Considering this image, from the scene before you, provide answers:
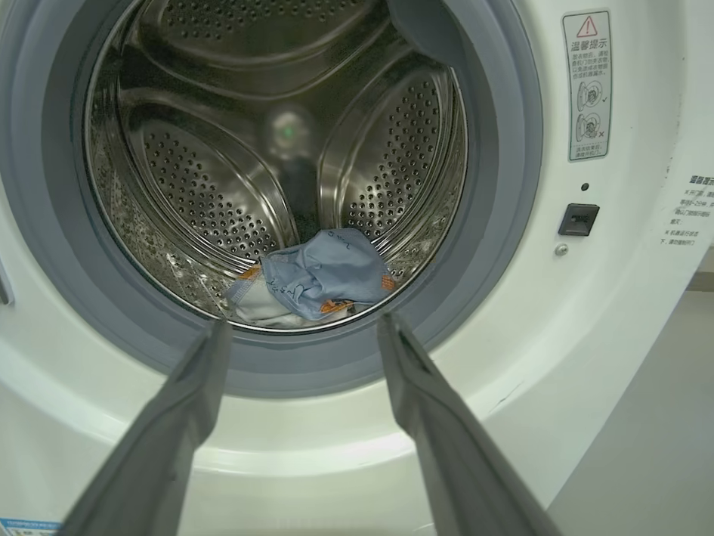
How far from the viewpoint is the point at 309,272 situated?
39.6cm

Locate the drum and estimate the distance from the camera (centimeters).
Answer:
[194,171], 47.3 centimeters

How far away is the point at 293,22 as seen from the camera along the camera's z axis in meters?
0.417

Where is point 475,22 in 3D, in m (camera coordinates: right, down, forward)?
(0.058, -0.120, 0.182)

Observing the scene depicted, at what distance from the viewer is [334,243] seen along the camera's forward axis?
0.420 metres

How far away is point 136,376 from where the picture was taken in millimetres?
260

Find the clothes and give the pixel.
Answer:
(323, 272)

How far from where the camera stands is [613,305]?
10.47 inches

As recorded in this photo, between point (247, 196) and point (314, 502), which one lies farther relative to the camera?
point (247, 196)

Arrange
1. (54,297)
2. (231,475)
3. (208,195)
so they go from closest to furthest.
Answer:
(54,297) → (231,475) → (208,195)

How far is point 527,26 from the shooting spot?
191mm

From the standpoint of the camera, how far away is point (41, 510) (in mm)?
298

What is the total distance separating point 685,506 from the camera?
0.568 metres

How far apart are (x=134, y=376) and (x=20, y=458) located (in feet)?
0.415

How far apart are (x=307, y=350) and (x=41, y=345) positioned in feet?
0.642

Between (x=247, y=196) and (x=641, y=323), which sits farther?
(x=247, y=196)

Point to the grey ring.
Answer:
(496,224)

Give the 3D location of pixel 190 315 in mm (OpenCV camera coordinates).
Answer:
(-144, 42, 306)

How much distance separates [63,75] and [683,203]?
0.359m

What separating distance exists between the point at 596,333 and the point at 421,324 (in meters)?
0.121
